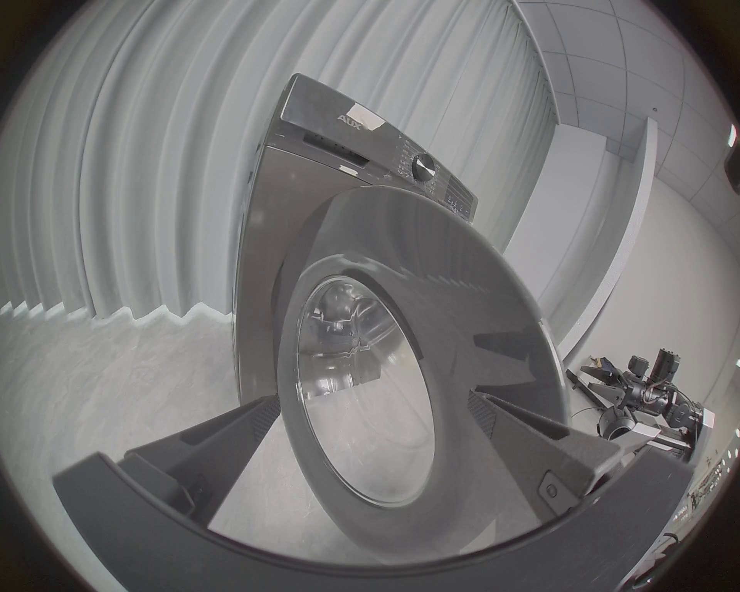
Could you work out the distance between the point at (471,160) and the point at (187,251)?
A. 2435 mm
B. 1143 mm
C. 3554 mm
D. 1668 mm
D
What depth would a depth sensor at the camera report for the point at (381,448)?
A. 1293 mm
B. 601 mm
B
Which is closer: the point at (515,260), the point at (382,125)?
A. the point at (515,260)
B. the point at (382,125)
B
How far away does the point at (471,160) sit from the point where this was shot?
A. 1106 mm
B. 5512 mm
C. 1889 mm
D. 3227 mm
A
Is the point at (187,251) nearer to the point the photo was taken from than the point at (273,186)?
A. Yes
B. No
B
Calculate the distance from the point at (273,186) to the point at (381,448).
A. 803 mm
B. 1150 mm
A
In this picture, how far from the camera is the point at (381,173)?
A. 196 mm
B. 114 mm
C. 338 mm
C
